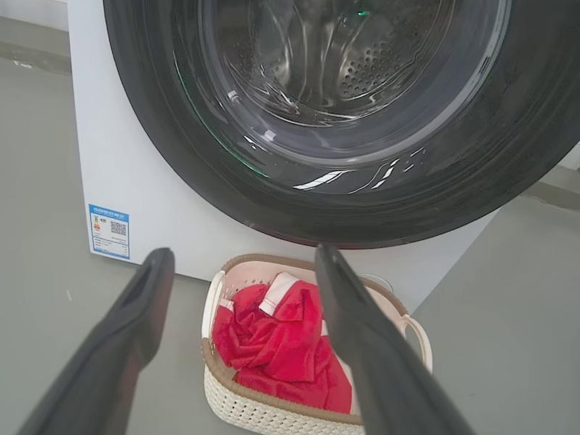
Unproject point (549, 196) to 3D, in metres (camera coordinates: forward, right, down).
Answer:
(1.380, 0.919, -0.077)

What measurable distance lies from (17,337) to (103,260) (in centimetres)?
19.2

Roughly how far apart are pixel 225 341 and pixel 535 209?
3.939 feet

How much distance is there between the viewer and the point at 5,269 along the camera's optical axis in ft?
1.914

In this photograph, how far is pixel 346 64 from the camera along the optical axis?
17.40 inches

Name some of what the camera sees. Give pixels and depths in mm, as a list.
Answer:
- basket [272,410]: 413 mm

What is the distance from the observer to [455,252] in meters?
0.582

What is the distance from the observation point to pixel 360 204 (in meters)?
0.480

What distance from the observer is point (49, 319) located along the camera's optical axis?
21.47 inches

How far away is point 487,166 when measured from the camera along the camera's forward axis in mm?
428

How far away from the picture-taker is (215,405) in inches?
18.06

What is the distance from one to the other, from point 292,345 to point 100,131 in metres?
0.397

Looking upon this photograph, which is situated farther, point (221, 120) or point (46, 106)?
point (46, 106)

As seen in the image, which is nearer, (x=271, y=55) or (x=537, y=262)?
(x=271, y=55)

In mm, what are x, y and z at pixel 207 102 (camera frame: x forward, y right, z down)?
(430, -102, -144)

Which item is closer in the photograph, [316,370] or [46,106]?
[316,370]

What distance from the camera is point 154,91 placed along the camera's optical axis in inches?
15.84

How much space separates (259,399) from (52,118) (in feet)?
3.233
